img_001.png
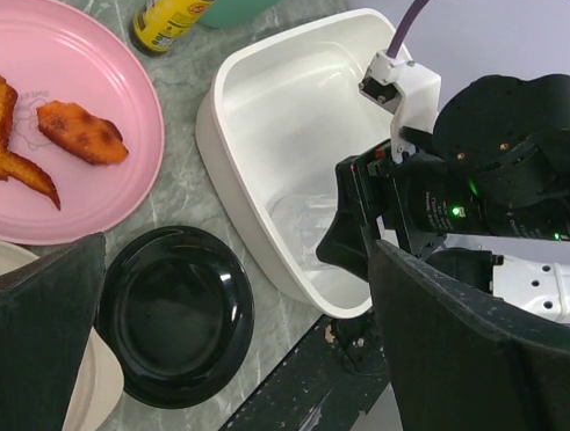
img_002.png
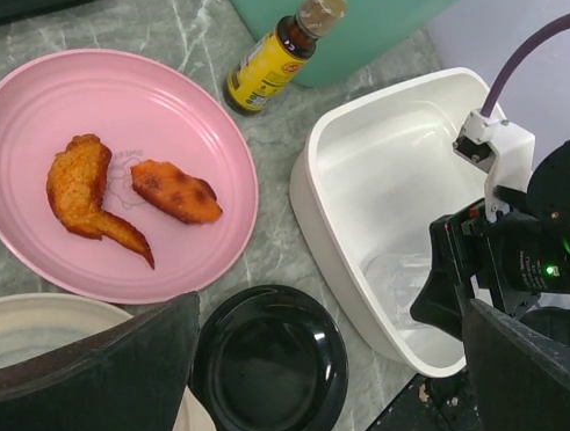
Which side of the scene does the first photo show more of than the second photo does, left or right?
right
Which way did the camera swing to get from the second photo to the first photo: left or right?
right
